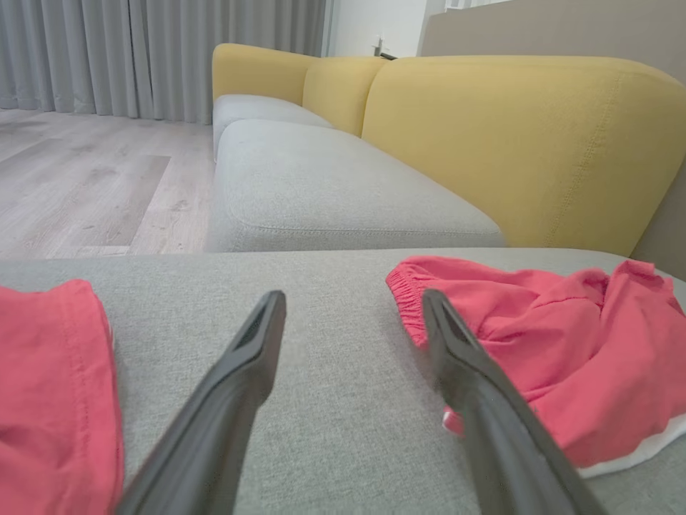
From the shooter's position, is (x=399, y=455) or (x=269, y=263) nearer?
(x=399, y=455)

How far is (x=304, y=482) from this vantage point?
0.509 feet

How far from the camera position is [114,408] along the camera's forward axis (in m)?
0.16

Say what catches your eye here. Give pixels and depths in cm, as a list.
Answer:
- shorts (573,365): 21.0 cm
- yellow backrest (522,135): 75.1 cm

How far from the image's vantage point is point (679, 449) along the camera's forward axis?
7.99 inches

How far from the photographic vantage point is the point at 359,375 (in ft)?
0.72

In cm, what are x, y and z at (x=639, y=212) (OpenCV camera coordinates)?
(63.0, -9.6, 71.7)

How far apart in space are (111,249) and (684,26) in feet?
5.11

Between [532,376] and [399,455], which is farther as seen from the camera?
[532,376]

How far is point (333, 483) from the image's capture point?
15.7 cm

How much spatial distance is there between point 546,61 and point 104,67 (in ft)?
10.87

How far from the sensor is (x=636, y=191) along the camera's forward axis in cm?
68.0

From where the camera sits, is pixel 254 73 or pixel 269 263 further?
pixel 254 73

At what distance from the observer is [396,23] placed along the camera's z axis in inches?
75.33

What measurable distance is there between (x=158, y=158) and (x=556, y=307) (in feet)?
7.20

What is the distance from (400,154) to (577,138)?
667 mm

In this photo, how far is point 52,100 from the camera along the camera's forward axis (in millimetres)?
2798

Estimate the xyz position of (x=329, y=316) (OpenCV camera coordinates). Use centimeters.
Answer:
(-1.1, 4.6, 27.1)
